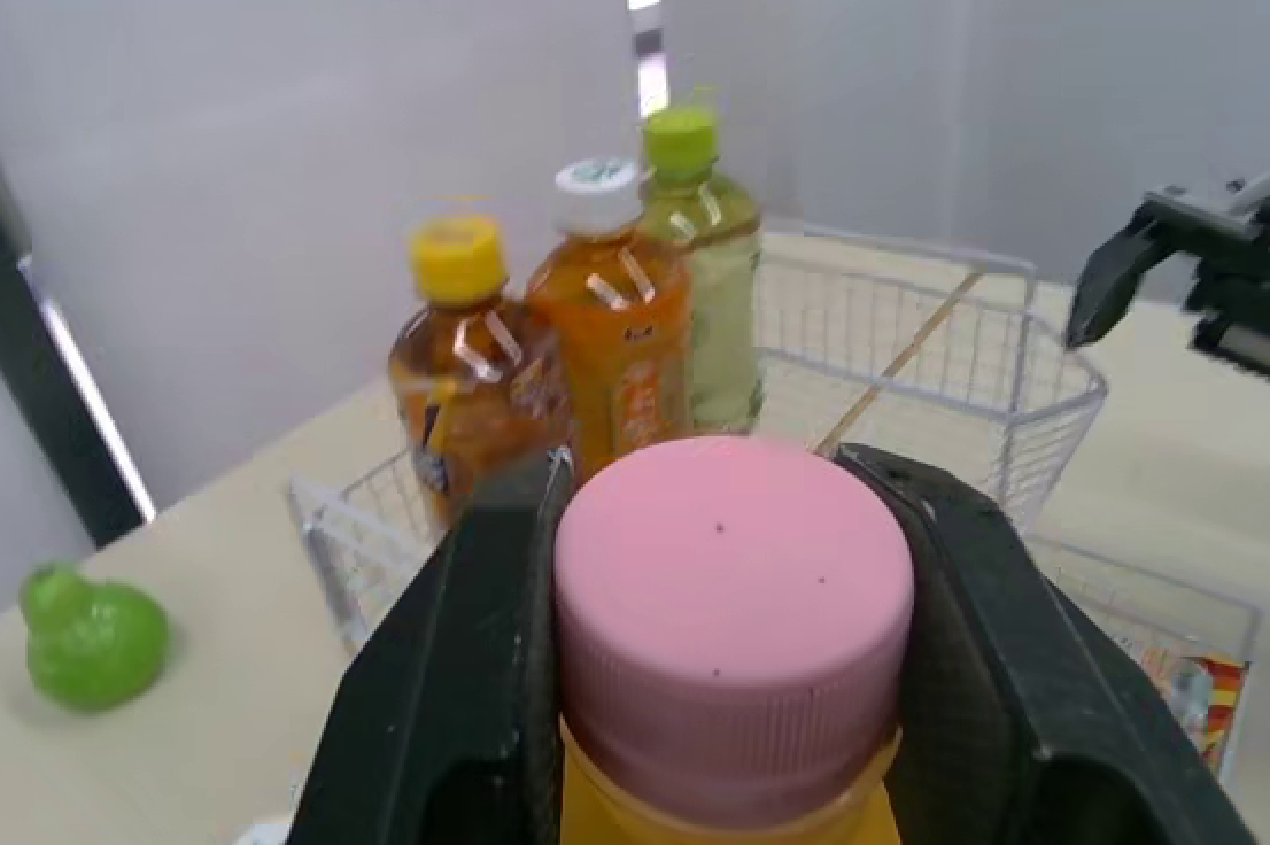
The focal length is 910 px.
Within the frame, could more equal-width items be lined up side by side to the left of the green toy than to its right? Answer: no
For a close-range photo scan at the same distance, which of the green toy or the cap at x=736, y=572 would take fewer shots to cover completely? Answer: the cap
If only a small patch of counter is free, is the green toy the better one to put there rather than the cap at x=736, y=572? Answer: no
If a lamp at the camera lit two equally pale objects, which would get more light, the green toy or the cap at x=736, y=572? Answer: the cap
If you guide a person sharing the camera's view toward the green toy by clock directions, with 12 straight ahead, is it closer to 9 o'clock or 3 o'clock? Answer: 9 o'clock
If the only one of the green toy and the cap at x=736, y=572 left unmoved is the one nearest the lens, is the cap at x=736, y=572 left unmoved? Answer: yes
